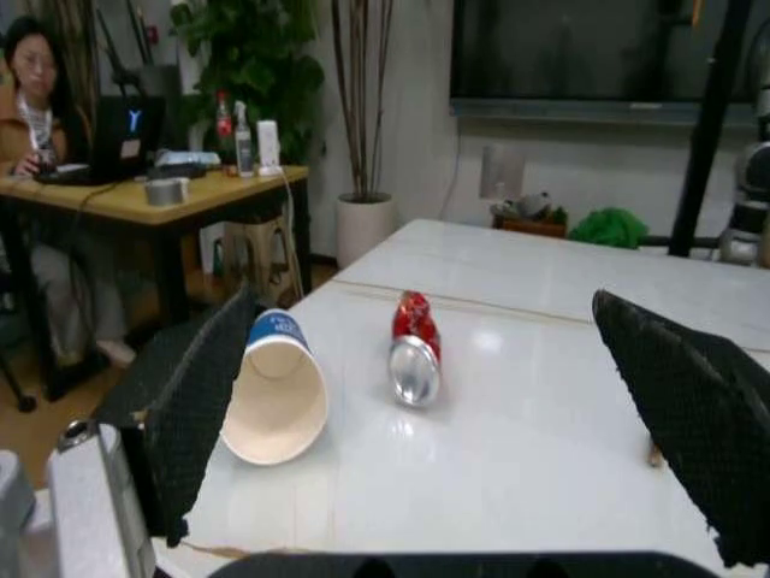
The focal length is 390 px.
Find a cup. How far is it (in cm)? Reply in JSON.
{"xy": [279, 406], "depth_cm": 34.2}
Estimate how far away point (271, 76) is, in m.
2.378
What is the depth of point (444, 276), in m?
0.668
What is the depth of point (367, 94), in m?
2.660
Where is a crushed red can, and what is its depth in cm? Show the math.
Position in the image: (415, 349)
Edges: (392, 348), (441, 350)
Apparent size = sqrt((441 - 392)^2 + (350 - 348)^2) = 49 px
True size: about 4.8 cm
Distance = focal length * true size / apparent size = 390 * 4.8 / 49 = 38.2 cm
